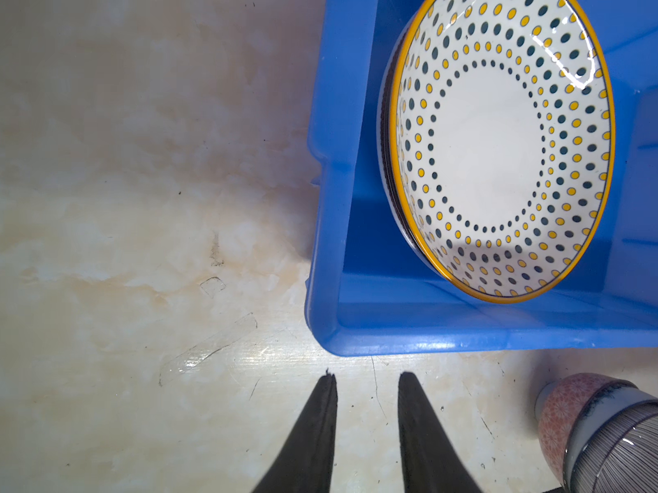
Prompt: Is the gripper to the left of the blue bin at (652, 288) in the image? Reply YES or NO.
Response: YES

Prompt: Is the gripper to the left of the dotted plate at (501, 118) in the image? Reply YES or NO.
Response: YES

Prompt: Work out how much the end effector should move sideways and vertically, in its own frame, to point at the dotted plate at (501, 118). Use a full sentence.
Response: The in-plane displacement from the gripper axis to the dotted plate at (501, 118) amounts to 4.3 inches to the right and 2.7 inches up.

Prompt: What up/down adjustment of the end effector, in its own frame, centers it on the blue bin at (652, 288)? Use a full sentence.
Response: The up/down offset of the blue bin at (652, 288) from the tool axis, in the gripper's frame, is 3.2 inches down.

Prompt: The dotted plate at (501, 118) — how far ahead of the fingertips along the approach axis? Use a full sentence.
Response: The forward distance from the fingertips along the approach axis to the dotted plate at (501, 118) is 6.5 inches.

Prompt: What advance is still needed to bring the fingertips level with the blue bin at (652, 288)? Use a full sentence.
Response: The fingertips would come level with the blue bin at (652, 288) after a forward move of 6.4 inches.

